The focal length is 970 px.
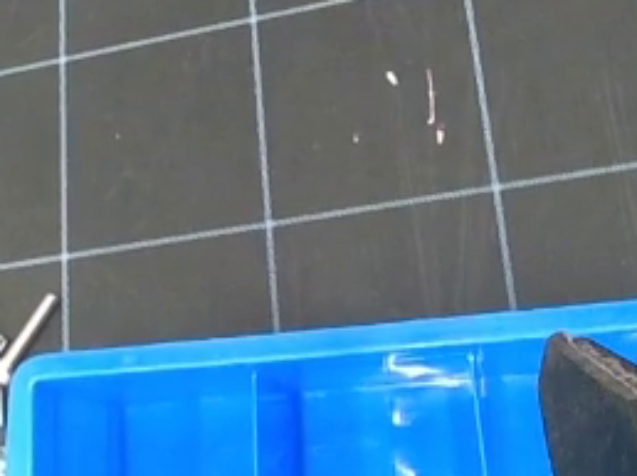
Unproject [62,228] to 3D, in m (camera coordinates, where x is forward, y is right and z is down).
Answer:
(0.473, -0.126, -0.005)

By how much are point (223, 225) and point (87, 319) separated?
7.9 centimetres

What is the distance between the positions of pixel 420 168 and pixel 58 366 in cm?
18.3

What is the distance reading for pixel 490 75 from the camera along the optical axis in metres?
0.444

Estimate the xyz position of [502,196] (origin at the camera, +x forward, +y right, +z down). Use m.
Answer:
(0.428, 0.080, -0.018)

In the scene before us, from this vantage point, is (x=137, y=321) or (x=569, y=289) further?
(x=137, y=321)

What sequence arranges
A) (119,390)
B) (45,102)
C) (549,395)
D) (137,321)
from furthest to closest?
(45,102)
(137,321)
(119,390)
(549,395)

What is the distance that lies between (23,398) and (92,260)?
4.63 inches

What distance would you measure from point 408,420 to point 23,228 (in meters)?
0.215

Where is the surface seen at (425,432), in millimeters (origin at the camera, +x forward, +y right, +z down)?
(403, 44, 81)

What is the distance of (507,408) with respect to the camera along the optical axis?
39.8 centimetres

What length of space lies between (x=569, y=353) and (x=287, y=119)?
335 millimetres

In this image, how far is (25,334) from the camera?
1.509ft

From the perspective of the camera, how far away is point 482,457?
395 mm

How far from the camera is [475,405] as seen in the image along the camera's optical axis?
1.315ft

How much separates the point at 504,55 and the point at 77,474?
262mm

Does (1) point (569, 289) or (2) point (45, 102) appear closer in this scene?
(1) point (569, 289)

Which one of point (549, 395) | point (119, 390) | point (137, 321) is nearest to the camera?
point (549, 395)

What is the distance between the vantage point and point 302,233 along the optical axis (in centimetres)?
44.4

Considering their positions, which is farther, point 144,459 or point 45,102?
point 45,102

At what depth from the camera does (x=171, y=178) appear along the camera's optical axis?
1.531 ft

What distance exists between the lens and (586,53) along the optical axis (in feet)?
1.433

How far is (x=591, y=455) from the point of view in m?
0.129
